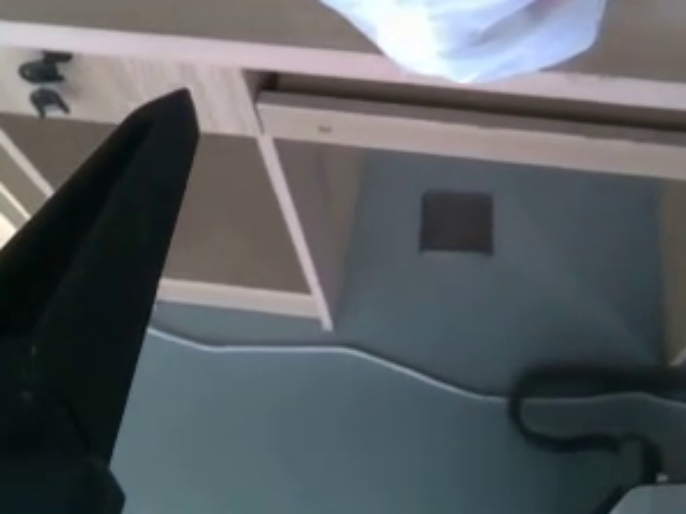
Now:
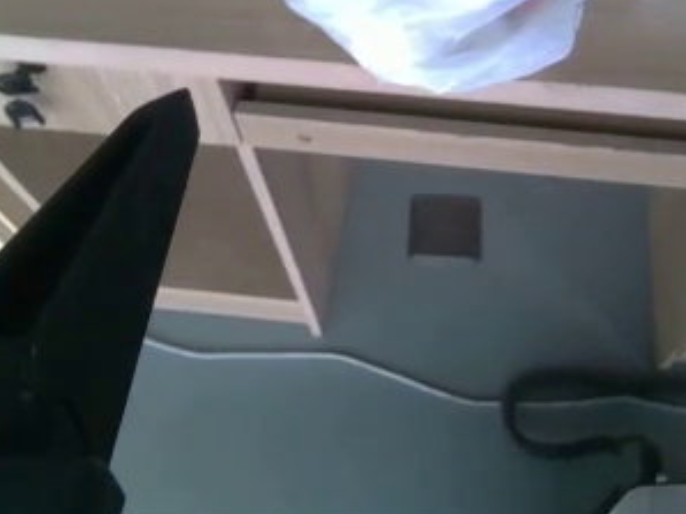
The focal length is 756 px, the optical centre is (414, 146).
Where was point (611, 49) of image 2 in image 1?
[632, 41]
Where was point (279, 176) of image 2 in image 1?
[296, 168]
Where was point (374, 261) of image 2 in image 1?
[385, 256]
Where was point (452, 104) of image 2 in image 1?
[473, 95]
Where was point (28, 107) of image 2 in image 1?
[53, 95]
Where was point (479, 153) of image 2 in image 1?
[499, 145]
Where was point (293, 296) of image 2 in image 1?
[306, 289]
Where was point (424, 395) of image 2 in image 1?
[435, 389]
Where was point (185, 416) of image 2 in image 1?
[197, 407]
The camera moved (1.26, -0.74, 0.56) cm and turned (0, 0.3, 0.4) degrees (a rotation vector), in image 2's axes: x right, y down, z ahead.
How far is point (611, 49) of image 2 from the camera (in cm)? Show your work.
Same point in image 1: (632, 41)
Lens distortion: small
Corrected for the turn = (632, 41) rotated by (0, -0.3, -0.4) degrees = (627, 40)
Parallax in x = 627 − 611 = 16 px
Pixels from centre = 627 − 414 = 213 px
Depth = (focal length × move right − pixels from centre × move ahead) ÷ parallax = (756 × 1.26 − 213 × 0.56) ÷ 16 = (952.56 − 119.28) ÷ 16 = 833.28 ÷ 16 = 52.1 cm
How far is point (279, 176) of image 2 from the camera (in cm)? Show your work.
Same point in image 1: (296, 168)
Lens distortion: small
Corrected for the turn = (296, 168) rotated by (0, -0.3, -0.4) degrees = (292, 169)
Parallax in x = 292 − 279 = 13 px
Pixels from centre = 292 − 414 = -122 px
Depth = (focal length × move right − pixels from centre × move ahead) ÷ parallax = (756 × 1.26 − (-122) × 0.56) ÷ 13 = (952.56 − (-68.32)) ÷ 13 = 1020.88 ÷ 13 = 78.5 cm
